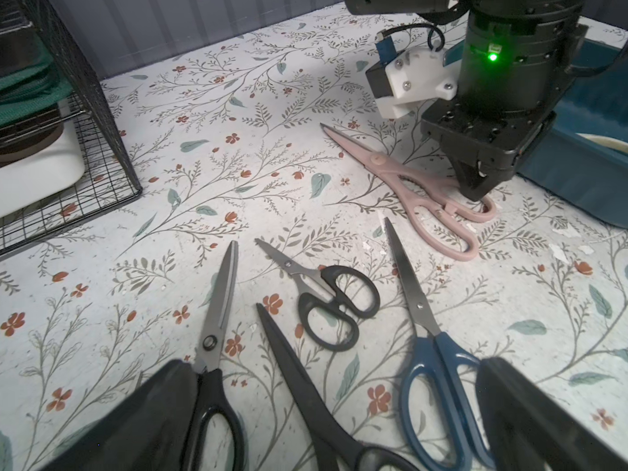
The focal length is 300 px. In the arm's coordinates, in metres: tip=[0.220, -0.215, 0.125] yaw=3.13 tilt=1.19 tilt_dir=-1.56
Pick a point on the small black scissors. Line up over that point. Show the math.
Small black scissors: pixel (312, 410)
Going straight down, the gripper lands at: (342, 424)
Error right in the image ≈ -0.018 m
Error up in the image ≈ 0.007 m
Image right, in the arm's axes = (cos(yaw), sin(yaw)) = (cos(3.13), sin(3.13)) = (-1.000, 0.012)
Image up, in the arm's axes = (-sin(yaw), cos(yaw)) = (-0.012, -1.000)
Move = error right · image right + error up · image up = -0.018 · (-1.000, 0.012) + 0.007 · (-0.012, -1.000) = (0.018, -0.007) m
Target = tip + move = (0.220, -0.215) + (0.018, -0.007) = (0.238, -0.222) m
Distance to move = √(0.018² + (-0.007)²) = 0.019 m
Lined up before moving (within 0.02 m)? 0.019 < 0.02, so yes
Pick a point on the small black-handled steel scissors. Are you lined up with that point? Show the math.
Small black-handled steel scissors: pixel (324, 276)
Going straight down, the gripper lands at: (342, 424)
Error right in the image ≈ -0.012 m
Error up in the image ≈ 0.091 m
Image right, in the arm's axes = (cos(yaw), sin(yaw)) = (cos(3.13), sin(3.13)) = (-1.000, 0.012)
Image up, in the arm's axes = (-sin(yaw), cos(yaw)) = (-0.012, -1.000)
Move = error right · image right + error up · image up = -0.012 · (-1.000, 0.012) + 0.091 · (-0.012, -1.000) = (0.011, -0.091) m
Target = tip + move = (0.220, -0.215) + (0.011, -0.091) = (0.231, -0.306) m
Distance to move = √(0.011² + (-0.091)²) = 0.092 m
Lined up (within 0.02 m)? 0.092 ≥ 0.02, so no
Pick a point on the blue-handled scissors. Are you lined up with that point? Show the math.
Blue-handled scissors: pixel (437, 354)
Going straight down, the gripper lands at: (342, 424)
Error right in the image ≈ 0.064 m
Error up in the image ≈ 0.036 m
Image right, in the arm's axes = (cos(yaw), sin(yaw)) = (cos(3.13), sin(3.13)) = (-1.000, 0.012)
Image up, in the arm's axes = (-sin(yaw), cos(yaw)) = (-0.012, -1.000)
Move = error right · image right + error up · image up = 0.064 · (-1.000, 0.012) + 0.036 · (-0.012, -1.000) = (-0.064, -0.035) m
Target = tip + move = (0.220, -0.215) + (-0.064, -0.035) = (0.156, -0.250) m
Distance to move = √((-0.064)² + (-0.035)²) = 0.073 m
Lined up (within 0.02 m)? 0.073 ≥ 0.02, so no
